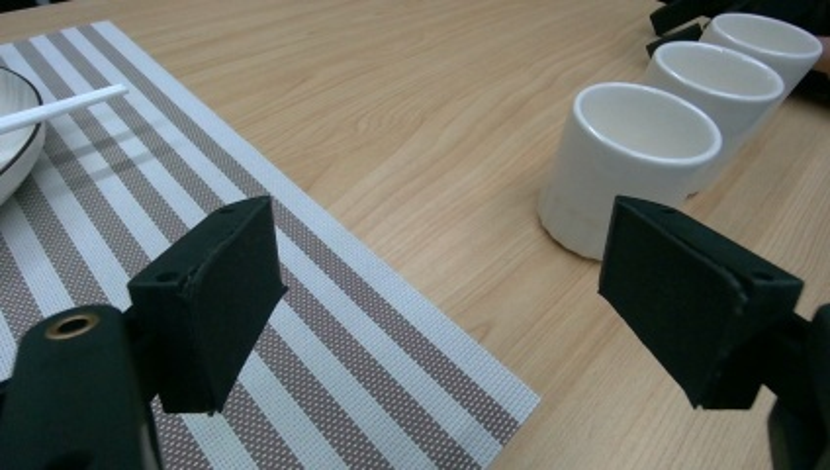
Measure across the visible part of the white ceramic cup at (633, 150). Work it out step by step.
True size ≈ 8.7 cm
Edges: (581, 255), (663, 92)
Size in pixels = √((663 - 581)² + (255 - 92)²) = 182 px
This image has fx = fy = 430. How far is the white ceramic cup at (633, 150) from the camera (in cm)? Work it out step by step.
Distance from the camera = focal length × true size / size in pixels = 430 × 8.7 / 182 = 20.6 cm
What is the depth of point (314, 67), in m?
0.337
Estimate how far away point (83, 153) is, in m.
0.252
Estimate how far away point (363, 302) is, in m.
0.195
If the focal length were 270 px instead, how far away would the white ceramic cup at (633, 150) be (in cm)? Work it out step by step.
Distance from the camera = focal length × true size / size in pixels = 270 × 8.7 / 182 = 12.9 cm
